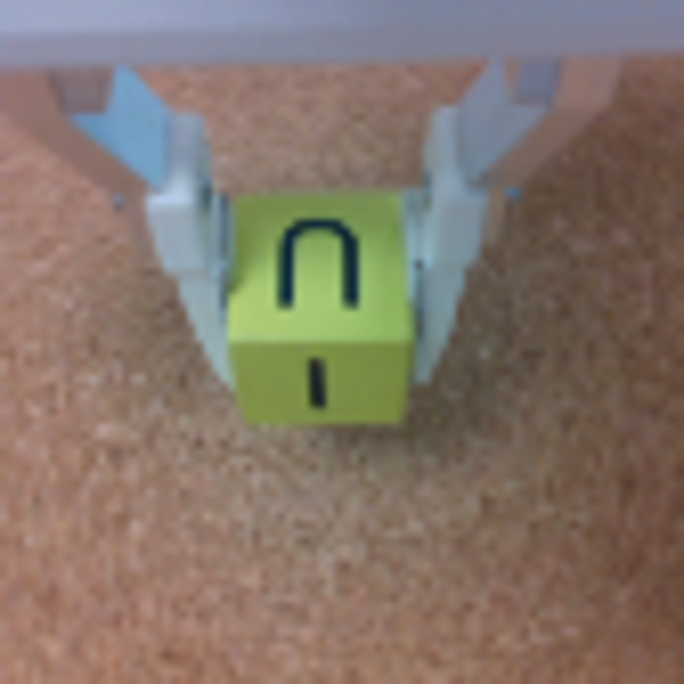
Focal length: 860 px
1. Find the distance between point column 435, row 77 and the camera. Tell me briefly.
Maybe 31 cm.
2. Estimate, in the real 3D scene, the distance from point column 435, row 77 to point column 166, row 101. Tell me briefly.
Roughly 10 cm in a straight line.
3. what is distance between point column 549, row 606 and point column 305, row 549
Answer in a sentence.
That's roughly 6 cm.
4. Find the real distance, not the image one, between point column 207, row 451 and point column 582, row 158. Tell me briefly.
About 15 cm, straight-line.
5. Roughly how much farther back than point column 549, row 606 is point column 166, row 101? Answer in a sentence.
It's 11 cm deeper.
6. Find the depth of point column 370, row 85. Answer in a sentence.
I'd estimate 31 cm.
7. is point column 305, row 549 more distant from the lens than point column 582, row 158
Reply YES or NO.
NO
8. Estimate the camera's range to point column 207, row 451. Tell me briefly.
24 cm or so.
